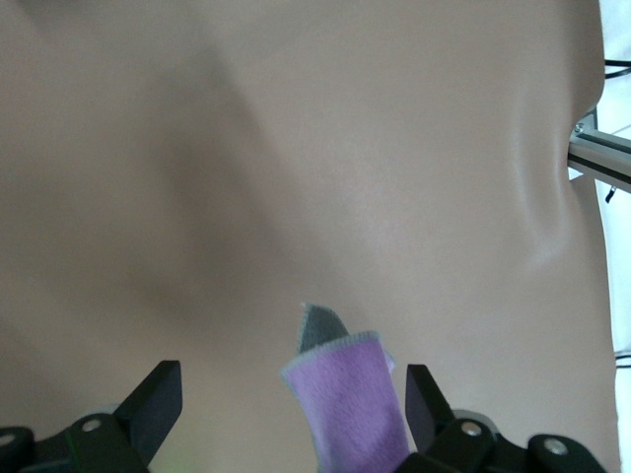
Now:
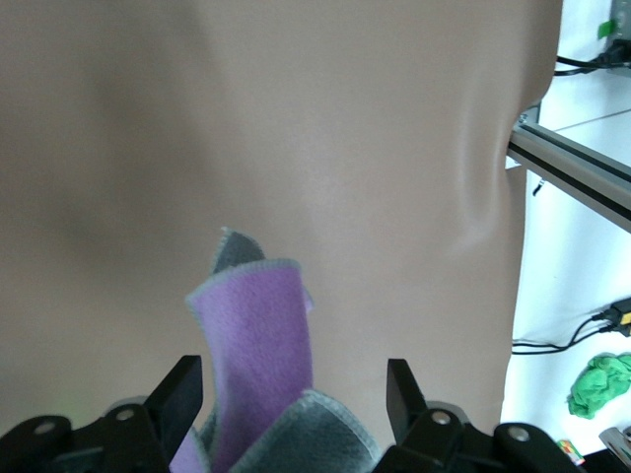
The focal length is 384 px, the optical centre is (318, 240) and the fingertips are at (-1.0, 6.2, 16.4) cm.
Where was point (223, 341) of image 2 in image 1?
[320, 414]
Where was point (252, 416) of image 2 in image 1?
out of view
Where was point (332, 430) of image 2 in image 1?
out of view
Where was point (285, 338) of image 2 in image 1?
[377, 408]
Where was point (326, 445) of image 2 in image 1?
out of view
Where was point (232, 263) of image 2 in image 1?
[316, 339]
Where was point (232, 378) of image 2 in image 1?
[333, 449]
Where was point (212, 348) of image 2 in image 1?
[309, 417]
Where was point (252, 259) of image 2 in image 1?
[335, 333]
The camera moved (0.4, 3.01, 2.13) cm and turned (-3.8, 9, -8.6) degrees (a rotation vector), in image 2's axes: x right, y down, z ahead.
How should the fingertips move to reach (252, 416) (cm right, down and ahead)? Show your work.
In image 1: out of view, so can't triangulate
Estimated depth: about 18.7 cm
Right of the camera = (x - centre x) * depth / focal length = (252 - 318) * 18.7 / 384 = -3.2 cm
Down from the camera = (y - centre y) * depth / focal length = (416 - 240) * 18.7 / 384 = 8.6 cm
From the fingertips = (right, down, depth) - fingertips = (-3.2, 8.6, 18.7) - (-1.0, 6.2, 16.4) = (-2.2, 2.4, 2.3) cm
Between the fingers? no
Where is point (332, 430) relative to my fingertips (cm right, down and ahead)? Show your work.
In image 1: out of view, so can't triangulate
Estimated depth: about 16.4 cm
Right of the camera = (x - centre x) * depth / focal length = (332 - 318) * 16.4 / 384 = 0.6 cm
Down from the camera = (y - centre y) * depth / focal length = (430 - 240) * 16.4 / 384 = 8.1 cm
From the fingertips = (right, down, depth) - fingertips = (0.6, 8.1, 16.4) - (-1.0, 6.2, 16.4) = (1.6, 1.9, 0.0) cm
Between the fingers? no
